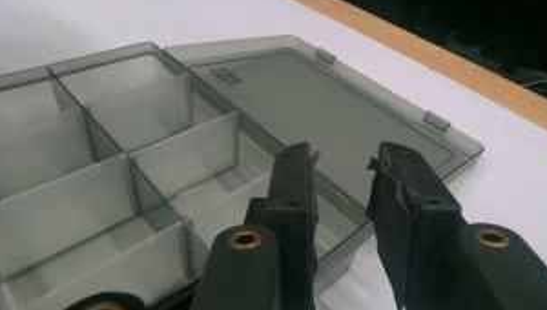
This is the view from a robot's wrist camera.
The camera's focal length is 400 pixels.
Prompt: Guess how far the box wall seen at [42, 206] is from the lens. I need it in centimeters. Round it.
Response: about 18 centimeters

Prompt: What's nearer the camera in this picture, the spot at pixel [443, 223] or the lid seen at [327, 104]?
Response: the spot at pixel [443, 223]

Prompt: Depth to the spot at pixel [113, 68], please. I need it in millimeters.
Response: about 266 millimeters

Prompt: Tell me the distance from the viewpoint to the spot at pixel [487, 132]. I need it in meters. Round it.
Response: about 0.30 meters

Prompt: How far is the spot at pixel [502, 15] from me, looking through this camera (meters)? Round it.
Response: about 1.73 meters

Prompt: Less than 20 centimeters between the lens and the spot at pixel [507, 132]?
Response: no

